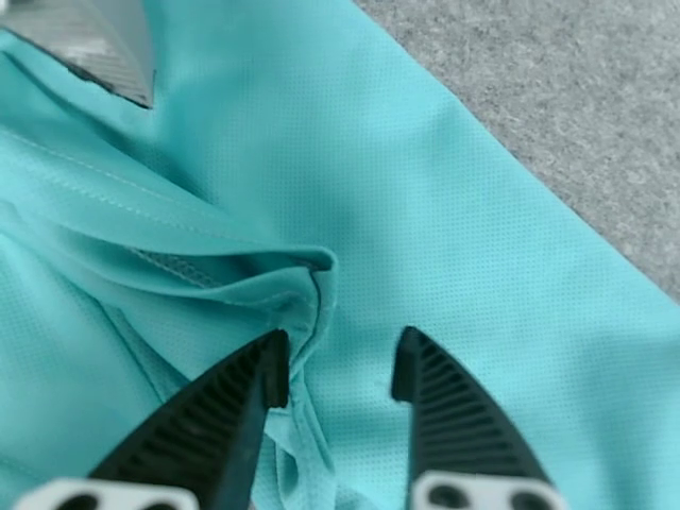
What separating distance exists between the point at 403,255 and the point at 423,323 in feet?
0.076

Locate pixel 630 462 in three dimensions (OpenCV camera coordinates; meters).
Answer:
(0.093, 0.066, 0.150)

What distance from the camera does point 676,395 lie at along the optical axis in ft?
0.504

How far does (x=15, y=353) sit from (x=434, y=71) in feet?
0.560

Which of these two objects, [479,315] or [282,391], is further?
[479,315]

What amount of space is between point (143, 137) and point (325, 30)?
74mm

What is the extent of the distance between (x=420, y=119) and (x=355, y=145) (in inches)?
0.99

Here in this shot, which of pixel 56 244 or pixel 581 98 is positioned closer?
pixel 56 244

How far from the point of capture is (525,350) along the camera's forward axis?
15.8 cm

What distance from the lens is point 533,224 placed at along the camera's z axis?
0.165 m

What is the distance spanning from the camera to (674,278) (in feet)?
0.573

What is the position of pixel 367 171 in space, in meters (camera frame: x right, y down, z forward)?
(0.012, -0.027, 0.166)

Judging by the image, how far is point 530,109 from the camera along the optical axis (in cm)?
18.6

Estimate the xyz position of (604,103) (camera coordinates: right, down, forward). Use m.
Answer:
(0.106, -0.057, 0.189)

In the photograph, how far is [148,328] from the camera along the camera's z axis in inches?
5.50

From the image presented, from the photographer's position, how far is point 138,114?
163 millimetres

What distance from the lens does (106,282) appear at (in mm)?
141

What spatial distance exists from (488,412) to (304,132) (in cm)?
11.1

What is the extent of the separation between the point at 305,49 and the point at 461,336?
4.43 inches

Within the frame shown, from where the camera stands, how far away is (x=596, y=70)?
0.631 feet
